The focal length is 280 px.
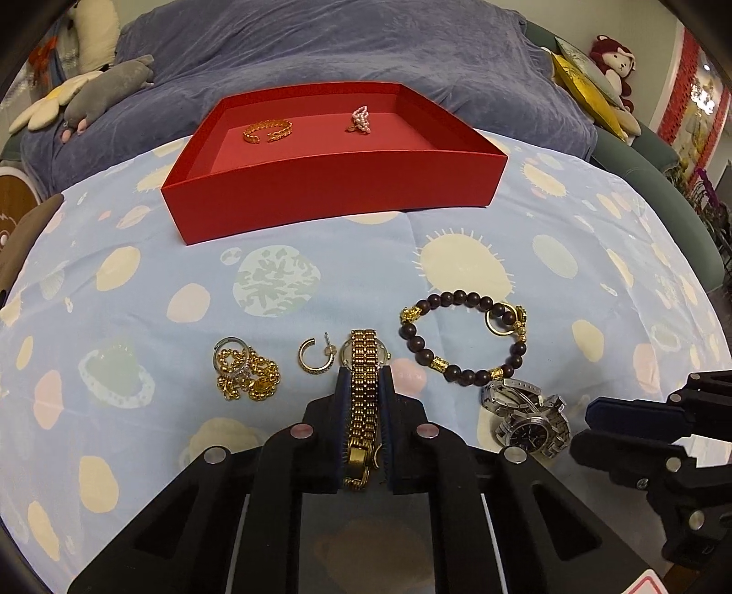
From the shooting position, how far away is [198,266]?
156 mm

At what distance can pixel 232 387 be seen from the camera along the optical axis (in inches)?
4.65

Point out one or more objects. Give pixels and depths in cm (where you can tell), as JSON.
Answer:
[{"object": "purple sofa", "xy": [320, 41]}, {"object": "gold hoop earring", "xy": [314, 357]}, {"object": "gold cuff", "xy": [268, 130], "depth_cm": 27.9}, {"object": "gold link watch", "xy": [363, 365], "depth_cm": 12.2}, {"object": "red box", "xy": [333, 192], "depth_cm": 16.9}, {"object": "dark bead bracelet", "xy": [462, 338]}]

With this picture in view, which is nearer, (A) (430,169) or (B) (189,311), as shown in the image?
(B) (189,311)

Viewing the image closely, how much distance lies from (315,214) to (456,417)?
0.149 metres

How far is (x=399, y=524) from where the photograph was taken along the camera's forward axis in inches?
3.58

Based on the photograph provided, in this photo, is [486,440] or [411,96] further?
[411,96]

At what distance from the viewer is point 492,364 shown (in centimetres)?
13.7

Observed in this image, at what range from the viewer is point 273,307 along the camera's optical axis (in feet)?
0.475

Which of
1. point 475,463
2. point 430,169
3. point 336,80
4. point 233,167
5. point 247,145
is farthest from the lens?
point 336,80

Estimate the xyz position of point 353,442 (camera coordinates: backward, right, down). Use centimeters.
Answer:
(-10.4, -0.6, 5.4)

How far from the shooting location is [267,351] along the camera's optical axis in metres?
0.131

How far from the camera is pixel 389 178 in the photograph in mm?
170

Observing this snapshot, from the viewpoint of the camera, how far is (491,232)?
197mm

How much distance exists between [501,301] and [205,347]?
171mm

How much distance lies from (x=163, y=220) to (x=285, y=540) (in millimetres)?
237

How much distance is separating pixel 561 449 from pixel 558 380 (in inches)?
1.64

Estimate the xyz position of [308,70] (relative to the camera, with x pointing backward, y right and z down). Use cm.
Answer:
(-55.1, -15.9, -63.7)
